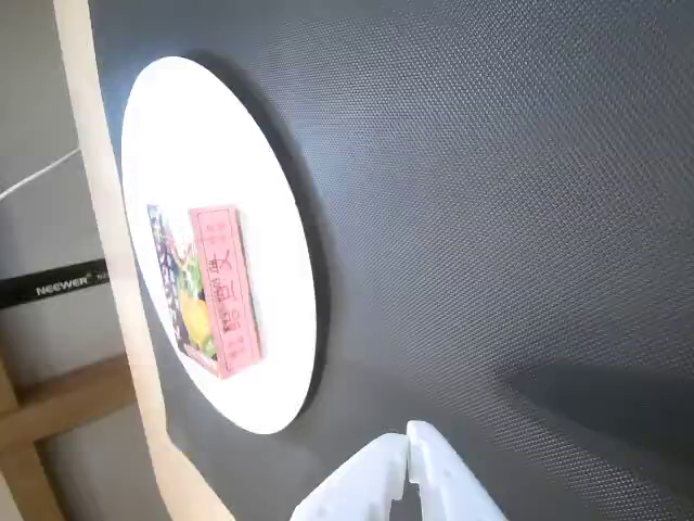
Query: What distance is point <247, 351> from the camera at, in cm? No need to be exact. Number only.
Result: 22
